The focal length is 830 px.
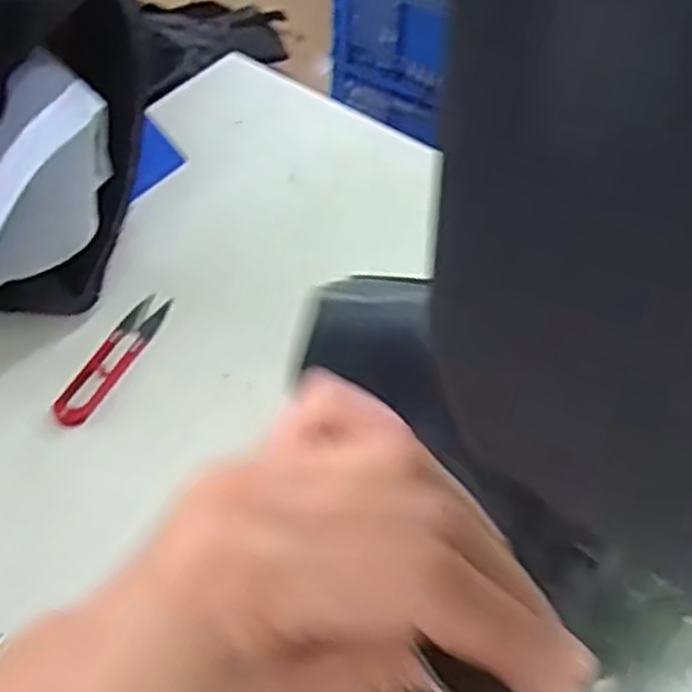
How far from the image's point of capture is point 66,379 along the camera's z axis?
52.3 centimetres

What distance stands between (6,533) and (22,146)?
222mm

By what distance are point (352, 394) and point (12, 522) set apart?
34.1 cm

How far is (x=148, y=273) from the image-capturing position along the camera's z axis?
587mm

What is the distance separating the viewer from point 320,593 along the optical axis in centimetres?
16.9

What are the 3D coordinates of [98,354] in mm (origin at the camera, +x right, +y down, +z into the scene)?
(-166, 6, 544)

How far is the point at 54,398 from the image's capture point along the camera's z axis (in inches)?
20.27

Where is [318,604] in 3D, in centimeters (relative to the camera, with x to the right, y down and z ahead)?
(-0.6, 5.4, 17.0)

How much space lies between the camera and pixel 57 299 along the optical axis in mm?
534

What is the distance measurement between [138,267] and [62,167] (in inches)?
4.65

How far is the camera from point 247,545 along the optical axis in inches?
6.72

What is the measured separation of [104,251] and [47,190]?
0.360 feet

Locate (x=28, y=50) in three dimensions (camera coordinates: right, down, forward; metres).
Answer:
(-0.190, -0.174, 0.492)

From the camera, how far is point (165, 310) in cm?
58.0

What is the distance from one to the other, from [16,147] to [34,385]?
151mm

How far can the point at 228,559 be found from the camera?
0.171m

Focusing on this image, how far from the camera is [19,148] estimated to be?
45.4 cm
